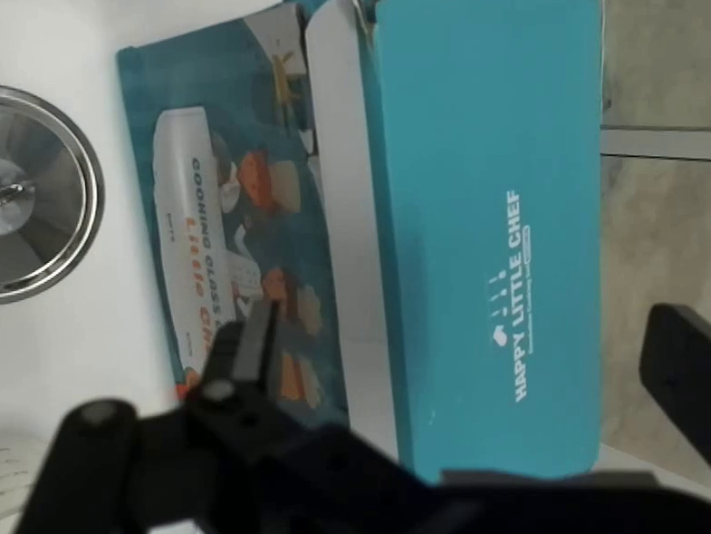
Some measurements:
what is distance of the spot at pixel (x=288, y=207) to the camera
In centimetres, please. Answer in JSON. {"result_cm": 23.1}
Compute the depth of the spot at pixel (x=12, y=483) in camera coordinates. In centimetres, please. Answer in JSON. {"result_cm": 26.5}
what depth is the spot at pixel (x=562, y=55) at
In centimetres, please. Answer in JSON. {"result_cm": 25.8}
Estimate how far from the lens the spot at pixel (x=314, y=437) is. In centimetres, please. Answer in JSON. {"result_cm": 9.8}
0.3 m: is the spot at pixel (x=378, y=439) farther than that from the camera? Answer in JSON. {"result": false}
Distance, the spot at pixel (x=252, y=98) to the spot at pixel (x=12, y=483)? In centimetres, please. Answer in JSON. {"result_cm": 18.1}
